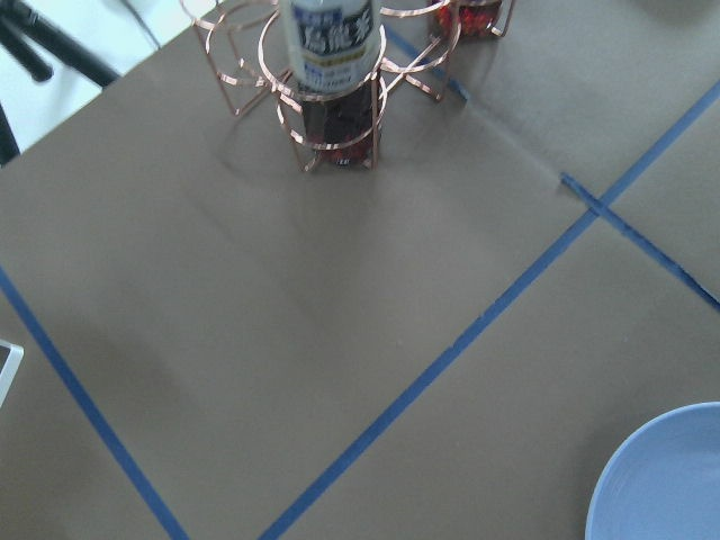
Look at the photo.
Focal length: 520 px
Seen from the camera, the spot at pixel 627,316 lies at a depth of 40 cm.
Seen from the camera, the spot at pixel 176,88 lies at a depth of 49 cm.
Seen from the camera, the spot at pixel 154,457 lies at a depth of 39 cm.
